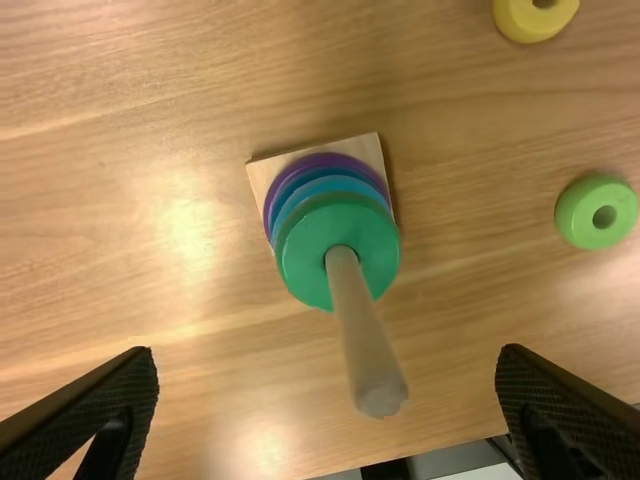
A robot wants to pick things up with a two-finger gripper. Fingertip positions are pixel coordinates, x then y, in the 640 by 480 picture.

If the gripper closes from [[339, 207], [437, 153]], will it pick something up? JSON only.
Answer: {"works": false, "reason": "finger_hits_object"}

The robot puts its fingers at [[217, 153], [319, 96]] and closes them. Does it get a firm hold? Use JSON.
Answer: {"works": false, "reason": "misses"}

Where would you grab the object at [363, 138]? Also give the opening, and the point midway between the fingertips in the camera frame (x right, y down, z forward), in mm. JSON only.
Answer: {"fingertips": [[273, 335], [442, 309]], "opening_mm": 53, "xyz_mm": [11, 26, 121]}

